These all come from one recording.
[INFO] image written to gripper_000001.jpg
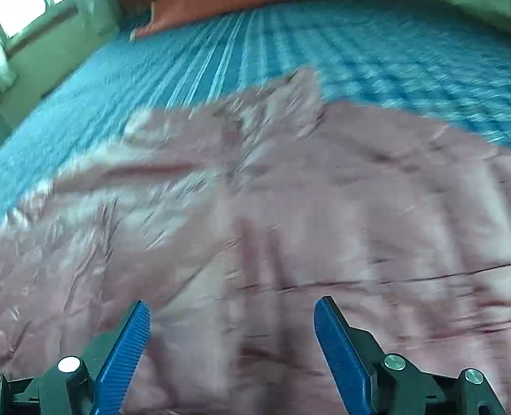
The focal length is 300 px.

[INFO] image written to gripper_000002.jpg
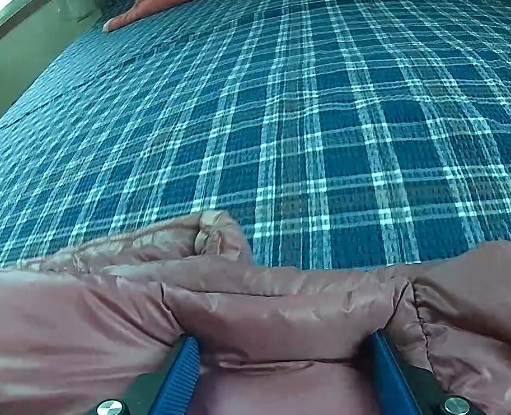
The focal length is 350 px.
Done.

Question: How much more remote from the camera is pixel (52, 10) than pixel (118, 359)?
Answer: 52.8 inches

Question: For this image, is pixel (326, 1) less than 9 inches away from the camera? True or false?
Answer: False

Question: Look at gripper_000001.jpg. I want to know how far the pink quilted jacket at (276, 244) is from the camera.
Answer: 7.2 inches

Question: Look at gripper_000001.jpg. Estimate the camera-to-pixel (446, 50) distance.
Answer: 16.8 inches

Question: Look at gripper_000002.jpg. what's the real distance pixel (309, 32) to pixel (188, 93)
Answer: 6.7 inches

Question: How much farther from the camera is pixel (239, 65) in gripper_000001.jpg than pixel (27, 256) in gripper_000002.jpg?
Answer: 8.8 inches

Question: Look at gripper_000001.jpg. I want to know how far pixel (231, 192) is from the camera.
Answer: 8.7 inches

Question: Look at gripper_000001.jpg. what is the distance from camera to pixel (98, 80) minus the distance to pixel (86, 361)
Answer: 24.4 inches

